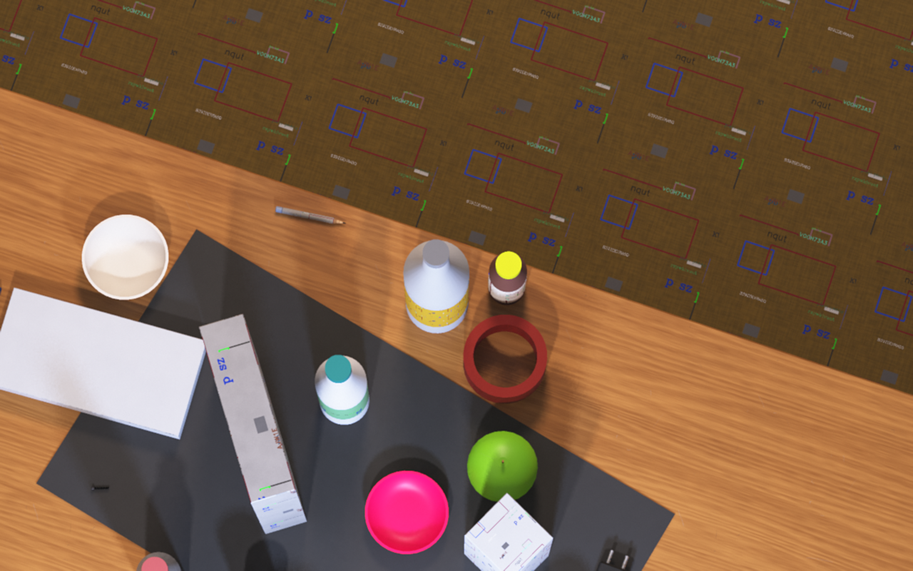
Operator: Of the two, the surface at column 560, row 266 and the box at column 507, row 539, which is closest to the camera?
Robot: The box at column 507, row 539
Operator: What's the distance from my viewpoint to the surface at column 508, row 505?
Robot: 3.78 m
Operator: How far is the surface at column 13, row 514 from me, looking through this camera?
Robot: 3.97 m
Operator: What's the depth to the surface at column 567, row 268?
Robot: 4.92 m
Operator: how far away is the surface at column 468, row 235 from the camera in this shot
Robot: 4.93 m
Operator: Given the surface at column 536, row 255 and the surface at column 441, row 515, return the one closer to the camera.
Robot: The surface at column 441, row 515
